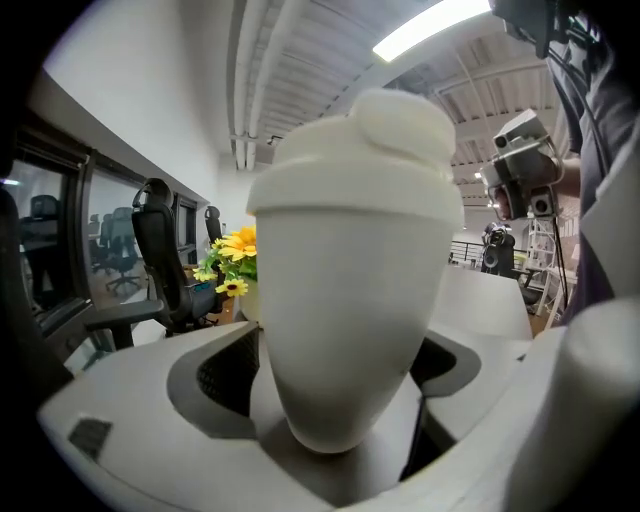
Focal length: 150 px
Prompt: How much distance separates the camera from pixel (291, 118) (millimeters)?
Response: That's 2182 mm.

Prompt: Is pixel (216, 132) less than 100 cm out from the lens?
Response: no

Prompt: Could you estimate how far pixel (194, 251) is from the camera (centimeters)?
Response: Around 237.0 cm.

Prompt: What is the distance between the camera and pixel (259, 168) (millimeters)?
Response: 3376 mm, roughly.

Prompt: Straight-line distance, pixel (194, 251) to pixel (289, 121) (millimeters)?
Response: Looks like 3115 mm.

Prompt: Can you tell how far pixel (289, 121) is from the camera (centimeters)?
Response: 226.5 cm from the camera.

